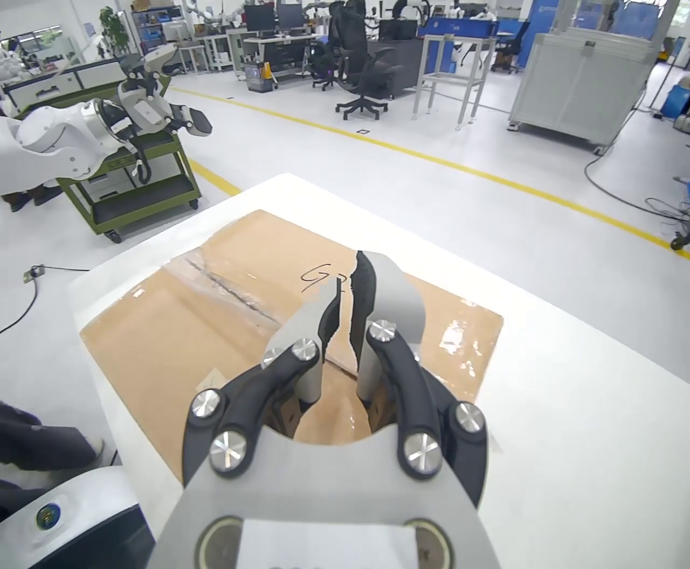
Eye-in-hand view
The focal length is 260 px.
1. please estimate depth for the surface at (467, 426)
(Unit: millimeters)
64 mm
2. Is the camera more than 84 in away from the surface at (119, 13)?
Yep
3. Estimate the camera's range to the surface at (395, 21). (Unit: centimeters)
314.9 cm
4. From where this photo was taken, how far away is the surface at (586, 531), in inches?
8.9 in
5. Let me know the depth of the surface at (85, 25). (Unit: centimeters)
375.8 cm
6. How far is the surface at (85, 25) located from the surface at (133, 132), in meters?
6.482 m
